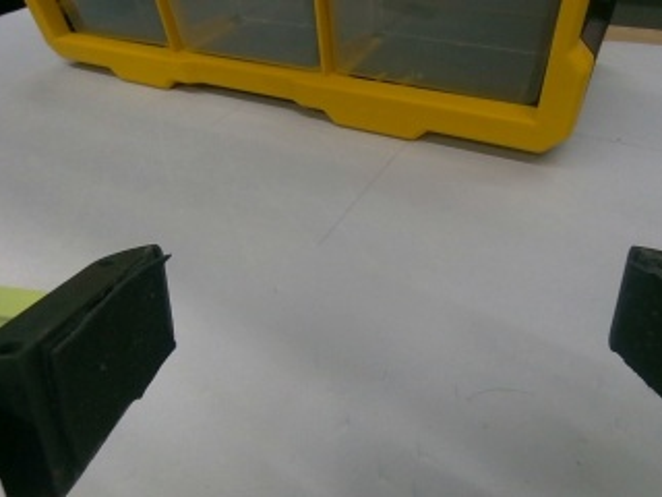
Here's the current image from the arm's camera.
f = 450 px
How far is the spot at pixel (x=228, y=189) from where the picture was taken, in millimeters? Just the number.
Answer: 233
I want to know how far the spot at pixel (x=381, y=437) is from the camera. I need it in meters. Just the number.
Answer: 0.134
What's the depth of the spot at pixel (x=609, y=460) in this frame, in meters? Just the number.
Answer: 0.122
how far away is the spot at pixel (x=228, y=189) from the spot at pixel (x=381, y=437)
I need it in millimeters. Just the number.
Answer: 148
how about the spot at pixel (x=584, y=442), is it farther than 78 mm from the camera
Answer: Yes
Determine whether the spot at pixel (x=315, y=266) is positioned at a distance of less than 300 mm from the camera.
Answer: Yes
